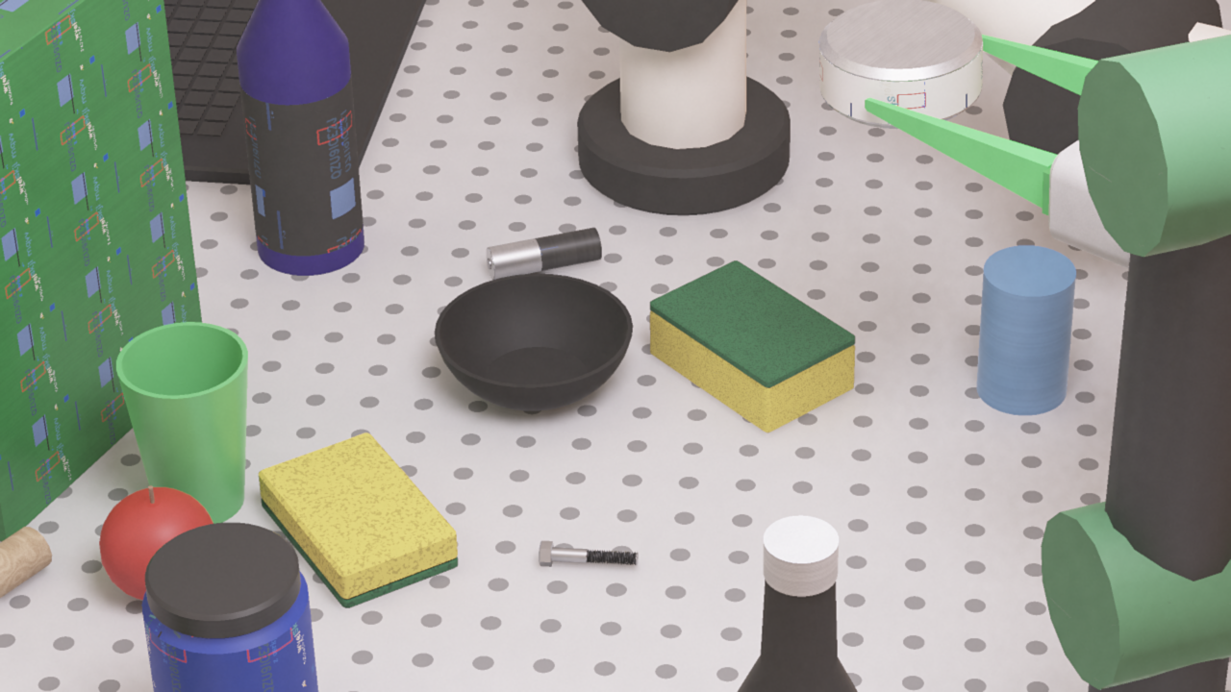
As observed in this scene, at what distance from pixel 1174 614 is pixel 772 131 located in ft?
2.200

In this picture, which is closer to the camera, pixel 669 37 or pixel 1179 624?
pixel 1179 624

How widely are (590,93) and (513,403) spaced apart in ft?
1.273

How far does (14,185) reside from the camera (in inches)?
64.11

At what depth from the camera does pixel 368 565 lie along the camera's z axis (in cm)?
165.1

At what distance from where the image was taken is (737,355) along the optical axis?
1777 mm

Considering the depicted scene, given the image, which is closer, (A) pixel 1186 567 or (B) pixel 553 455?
(A) pixel 1186 567

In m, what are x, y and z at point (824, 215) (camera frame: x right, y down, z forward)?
(0.134, -0.083, 1.967)

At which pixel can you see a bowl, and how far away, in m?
[534, 339], 1.850 m

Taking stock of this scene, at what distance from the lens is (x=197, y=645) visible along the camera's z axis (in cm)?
147.2

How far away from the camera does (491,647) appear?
5.353 ft

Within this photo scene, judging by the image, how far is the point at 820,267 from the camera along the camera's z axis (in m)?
1.919

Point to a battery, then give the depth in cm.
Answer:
(543,253), 190.9 cm

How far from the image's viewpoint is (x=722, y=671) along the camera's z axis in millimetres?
1612

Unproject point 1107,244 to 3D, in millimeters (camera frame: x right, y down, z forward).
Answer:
(236, -49, 1472)

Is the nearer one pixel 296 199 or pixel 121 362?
pixel 121 362

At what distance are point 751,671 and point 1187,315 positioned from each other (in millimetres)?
240

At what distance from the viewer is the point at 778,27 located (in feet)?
7.110

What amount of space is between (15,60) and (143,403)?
19.9 cm
